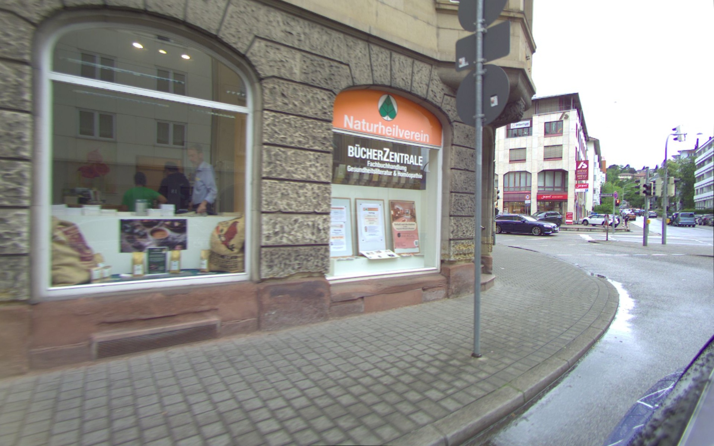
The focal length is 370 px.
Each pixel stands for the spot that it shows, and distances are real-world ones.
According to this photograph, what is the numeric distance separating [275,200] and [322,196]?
642mm

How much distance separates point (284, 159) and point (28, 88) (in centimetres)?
233

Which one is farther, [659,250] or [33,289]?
[659,250]

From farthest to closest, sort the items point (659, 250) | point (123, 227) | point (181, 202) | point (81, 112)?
point (659, 250) > point (81, 112) > point (181, 202) > point (123, 227)

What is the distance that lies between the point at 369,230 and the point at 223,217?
90.0 inches

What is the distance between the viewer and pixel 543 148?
4831cm

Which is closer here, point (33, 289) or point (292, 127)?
point (33, 289)

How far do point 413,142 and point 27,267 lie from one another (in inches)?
194

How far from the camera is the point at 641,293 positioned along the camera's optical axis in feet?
23.0

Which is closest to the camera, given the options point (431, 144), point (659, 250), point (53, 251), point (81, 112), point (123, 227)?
point (53, 251)

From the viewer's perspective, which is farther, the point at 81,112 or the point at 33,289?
the point at 81,112

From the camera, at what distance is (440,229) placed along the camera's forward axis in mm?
6362

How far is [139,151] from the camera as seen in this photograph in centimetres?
774

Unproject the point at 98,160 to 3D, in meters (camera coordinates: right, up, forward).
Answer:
(-5.03, 1.12, 7.31)

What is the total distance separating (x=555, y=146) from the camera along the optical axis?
4761cm

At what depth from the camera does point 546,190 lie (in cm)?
4919

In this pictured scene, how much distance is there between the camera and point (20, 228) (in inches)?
121

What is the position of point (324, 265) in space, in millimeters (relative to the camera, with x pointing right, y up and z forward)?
(-411, -677, 5556)

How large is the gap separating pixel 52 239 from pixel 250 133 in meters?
2.18

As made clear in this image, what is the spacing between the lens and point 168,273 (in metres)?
4.32

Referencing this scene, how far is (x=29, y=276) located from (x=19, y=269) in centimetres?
9

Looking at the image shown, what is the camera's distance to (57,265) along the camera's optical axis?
11.2ft

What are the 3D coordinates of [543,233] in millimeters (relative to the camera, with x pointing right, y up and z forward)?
(12700, -947, 24571)
